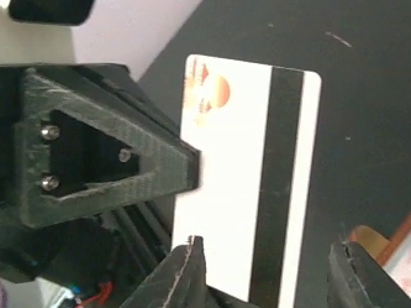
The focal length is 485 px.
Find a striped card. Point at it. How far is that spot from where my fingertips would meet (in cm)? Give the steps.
Where the fingertips would meet: pixel (267, 267), depth ≈ 9.6 cm
Striped card: pixel (246, 172), depth ≈ 16.7 cm
Forward = object depth - fingertip depth = 16.7 - 9.6 = 7.1 cm
Right of the fingertips ≈ -0.5 cm
Down from the fingertips ≈ -0.8 cm
Straight-line distance = sqrt(forward^2 + right^2 + down^2) = sqrt(7.1^2 + (-0.5)^2 + (-0.8)^2) = 7.2 cm
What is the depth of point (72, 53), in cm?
23.5
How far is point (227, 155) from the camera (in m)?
0.171
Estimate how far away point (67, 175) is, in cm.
20.1
